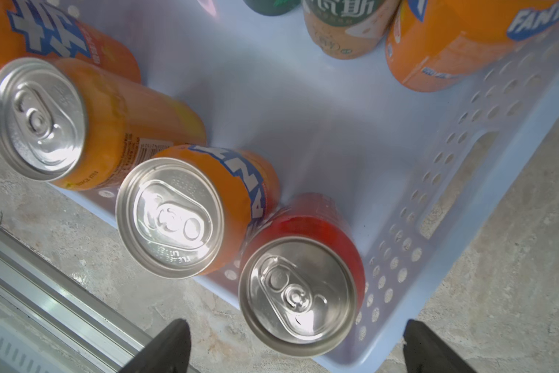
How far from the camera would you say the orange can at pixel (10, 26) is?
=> about 13.3 centimeters
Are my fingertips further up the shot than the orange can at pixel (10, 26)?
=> no
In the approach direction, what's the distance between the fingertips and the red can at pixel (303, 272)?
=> about 1.3 centimeters
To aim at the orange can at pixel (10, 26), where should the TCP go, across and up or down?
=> 15.5 centimeters to the left, then 10.2 centimeters up
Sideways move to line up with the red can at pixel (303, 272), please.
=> 0.2 centimeters to the right
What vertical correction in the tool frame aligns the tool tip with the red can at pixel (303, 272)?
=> 1.6 centimeters up
